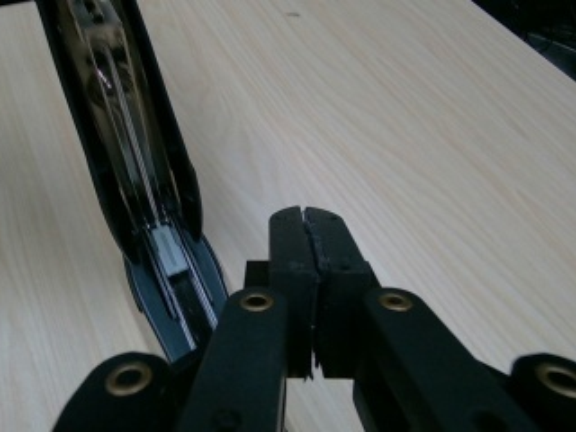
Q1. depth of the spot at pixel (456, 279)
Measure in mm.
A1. 273 mm

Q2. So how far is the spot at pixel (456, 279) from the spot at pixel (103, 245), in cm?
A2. 23.7 cm

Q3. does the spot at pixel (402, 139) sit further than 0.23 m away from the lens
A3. Yes

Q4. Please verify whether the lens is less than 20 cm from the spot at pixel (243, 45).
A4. No

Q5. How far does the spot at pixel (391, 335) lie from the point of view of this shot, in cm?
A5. 6.4 cm

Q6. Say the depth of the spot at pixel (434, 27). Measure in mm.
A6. 428 mm

